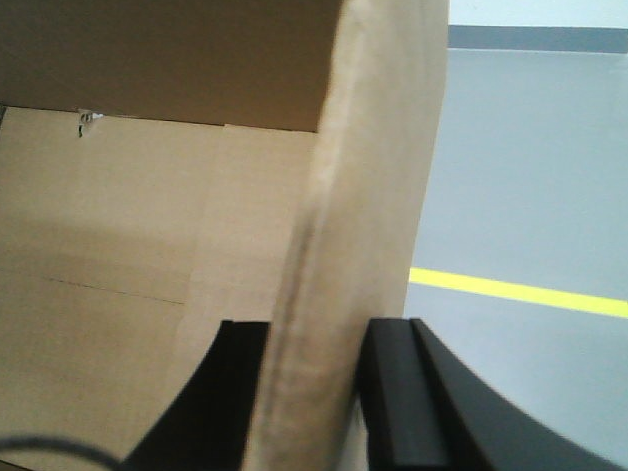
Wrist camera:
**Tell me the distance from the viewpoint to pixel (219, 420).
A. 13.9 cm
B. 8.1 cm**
B

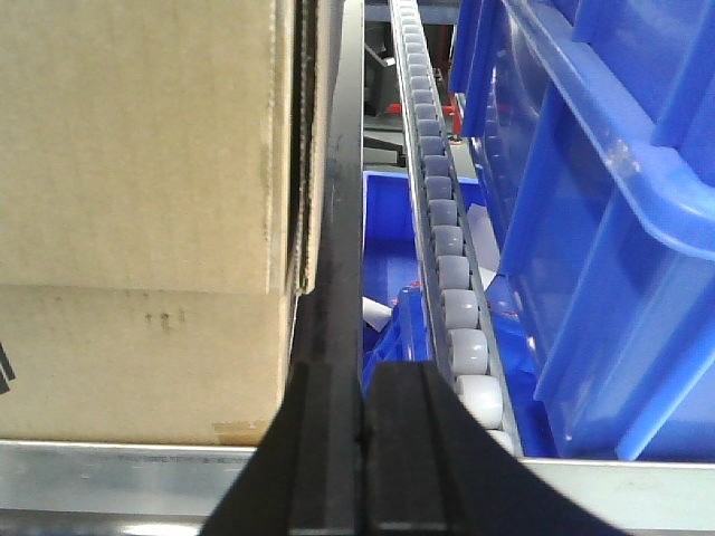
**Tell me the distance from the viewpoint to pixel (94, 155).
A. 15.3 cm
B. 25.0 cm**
A

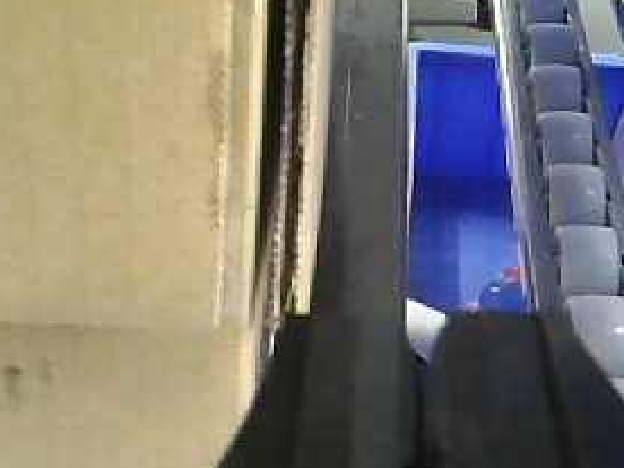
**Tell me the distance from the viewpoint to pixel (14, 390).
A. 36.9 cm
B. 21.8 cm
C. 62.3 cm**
B

